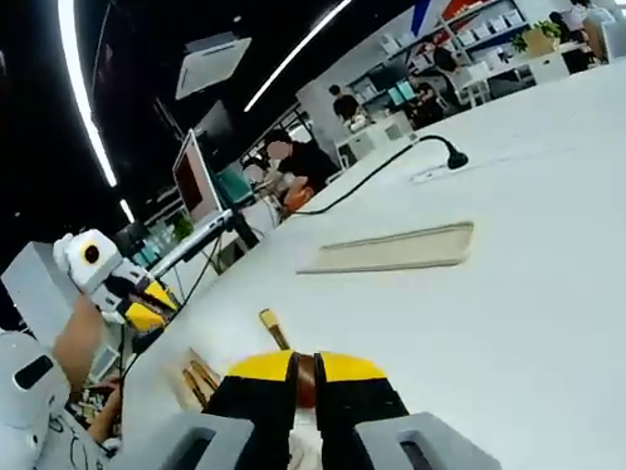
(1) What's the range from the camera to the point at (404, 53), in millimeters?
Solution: 3900 mm.
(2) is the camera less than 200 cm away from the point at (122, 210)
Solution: No.
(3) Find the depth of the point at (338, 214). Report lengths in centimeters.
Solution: 53.2 cm.
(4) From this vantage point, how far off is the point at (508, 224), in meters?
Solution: 0.185 m.
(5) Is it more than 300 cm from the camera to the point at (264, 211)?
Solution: No.
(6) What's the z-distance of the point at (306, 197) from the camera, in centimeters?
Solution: 232.1 cm.
